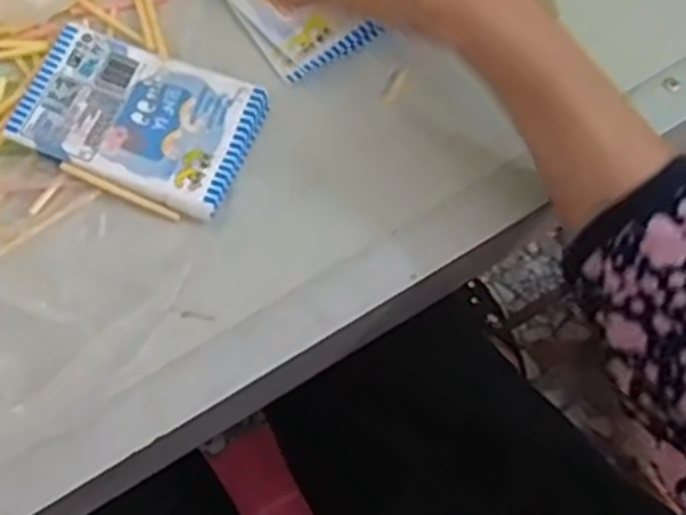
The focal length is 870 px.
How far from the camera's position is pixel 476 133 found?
0.40 meters

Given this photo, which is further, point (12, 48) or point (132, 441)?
point (12, 48)

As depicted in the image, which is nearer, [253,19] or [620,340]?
[620,340]

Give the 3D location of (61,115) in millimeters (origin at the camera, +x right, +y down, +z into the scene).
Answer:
(-131, -66, 388)

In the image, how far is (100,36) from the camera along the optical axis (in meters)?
0.41

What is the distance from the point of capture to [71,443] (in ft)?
1.12

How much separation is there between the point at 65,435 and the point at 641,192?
0.24 m

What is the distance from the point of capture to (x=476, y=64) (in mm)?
344

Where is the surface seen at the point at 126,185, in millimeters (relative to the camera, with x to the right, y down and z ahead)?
(-97, -32, 380)

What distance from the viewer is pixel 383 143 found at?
40.3 cm

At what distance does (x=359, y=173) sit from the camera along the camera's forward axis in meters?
0.40

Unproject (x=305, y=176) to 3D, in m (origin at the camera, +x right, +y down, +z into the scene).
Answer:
(-0.018, -0.037, 0.396)

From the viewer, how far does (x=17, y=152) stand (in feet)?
1.26

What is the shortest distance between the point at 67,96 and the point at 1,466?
17.0cm

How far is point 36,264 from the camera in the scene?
37.1cm

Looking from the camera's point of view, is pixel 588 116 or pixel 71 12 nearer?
pixel 588 116

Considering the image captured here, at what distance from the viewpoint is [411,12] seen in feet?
1.12

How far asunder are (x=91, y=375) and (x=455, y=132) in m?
0.20

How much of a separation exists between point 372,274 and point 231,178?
77 mm

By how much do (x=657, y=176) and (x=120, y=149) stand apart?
223 millimetres

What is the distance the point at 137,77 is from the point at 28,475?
0.19m
